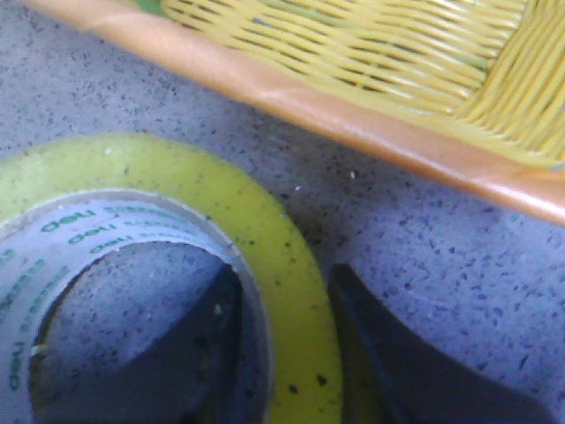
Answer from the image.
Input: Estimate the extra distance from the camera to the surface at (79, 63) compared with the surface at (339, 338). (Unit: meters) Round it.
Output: 0.10 m
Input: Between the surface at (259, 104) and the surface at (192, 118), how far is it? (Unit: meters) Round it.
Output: 0.07 m
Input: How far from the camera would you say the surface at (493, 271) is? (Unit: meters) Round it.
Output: 0.14 m
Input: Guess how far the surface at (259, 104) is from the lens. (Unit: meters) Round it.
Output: 0.10 m
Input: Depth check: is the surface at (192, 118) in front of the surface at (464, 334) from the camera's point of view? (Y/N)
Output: N
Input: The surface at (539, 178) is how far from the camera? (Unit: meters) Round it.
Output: 0.08 m
